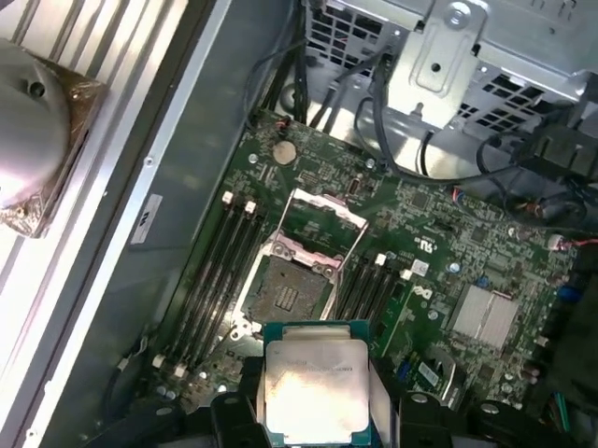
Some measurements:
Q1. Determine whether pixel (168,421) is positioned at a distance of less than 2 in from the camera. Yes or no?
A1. no

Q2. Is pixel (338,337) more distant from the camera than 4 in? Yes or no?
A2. yes

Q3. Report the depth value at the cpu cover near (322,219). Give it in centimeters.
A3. That's 31.8 cm.

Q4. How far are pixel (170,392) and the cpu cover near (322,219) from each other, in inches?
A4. Around 7.6 in.

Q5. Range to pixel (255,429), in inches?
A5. The depth is 3.7 in.

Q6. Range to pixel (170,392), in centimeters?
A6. 30.9 cm.

